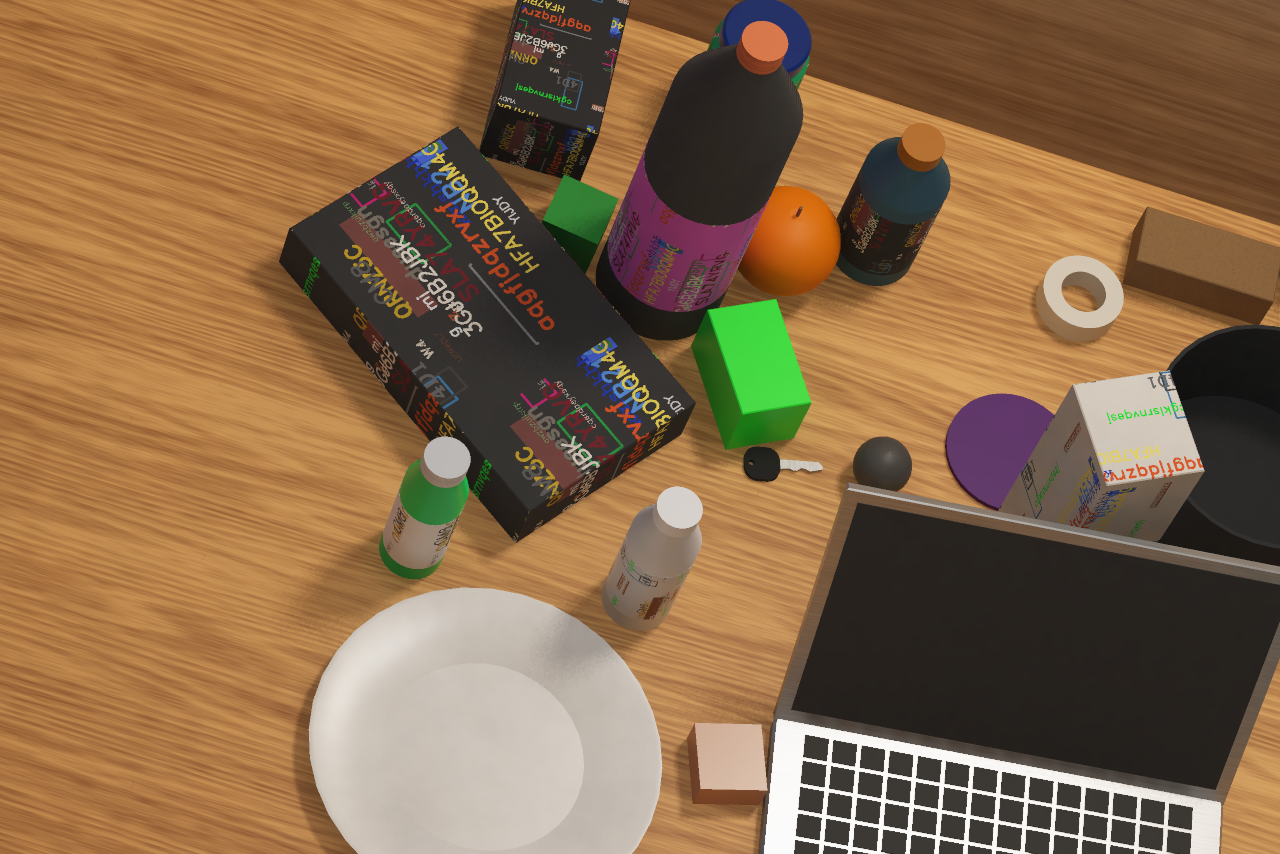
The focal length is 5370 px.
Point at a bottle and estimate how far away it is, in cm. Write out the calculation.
Location: (654, 560)
Edge pixels: (623, 542), (687, 573)
Span in the image = √((687 - 623)² + (573 - 542)²) = 71 px
Real span ≈ 4.6 cm
Distance = focal length · real span / span in the image = 5370 · 4.6 / 71 = 347.9 cm
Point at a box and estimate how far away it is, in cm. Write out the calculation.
Location: (486, 331)
Edge pixels: (362, 184), (611, 479)
Span in the image = √((611 - 362)² + (479 - 184)²) = 386 px
Real span ≈ 26.0 cm
Distance = focal length · real span / span in the image = 5370 · 26.0 / 386 = 361.7 cm
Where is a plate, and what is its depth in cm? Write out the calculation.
Location: (483, 732)
Edge pixels: (310, 721), (654, 721)
Span in the image = 654 - 310 = 344 px
Real span ≈ 22.5 cm
Distance = focal length · real span / span in the image = 5370 · 22.5 / 344 = 351.2 cm
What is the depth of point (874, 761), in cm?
349.5
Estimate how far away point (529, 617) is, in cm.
349.0
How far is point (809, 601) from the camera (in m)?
3.449
